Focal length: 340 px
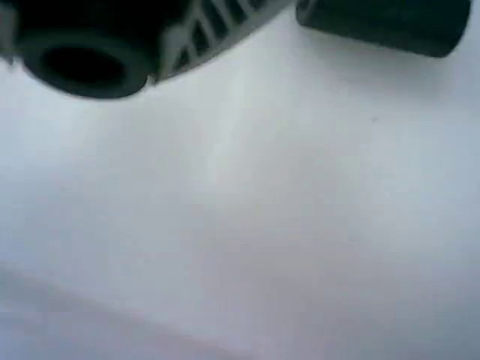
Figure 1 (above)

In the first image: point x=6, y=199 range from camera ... 17.3 cm.
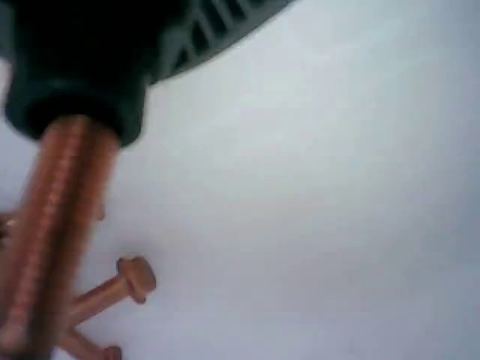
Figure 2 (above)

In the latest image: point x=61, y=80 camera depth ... 5.3 cm.
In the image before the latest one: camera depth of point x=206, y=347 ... 18.7 cm.
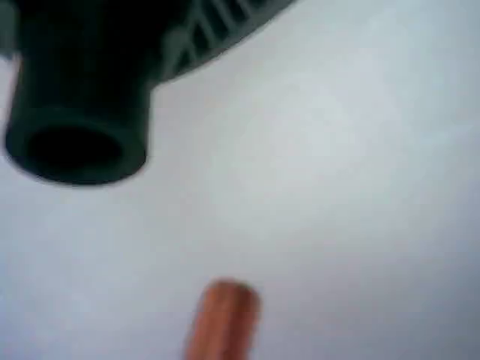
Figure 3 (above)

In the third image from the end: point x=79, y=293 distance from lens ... 18.2 cm.
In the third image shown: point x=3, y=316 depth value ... 20.5 cm.
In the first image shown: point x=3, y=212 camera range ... 17.4 cm.
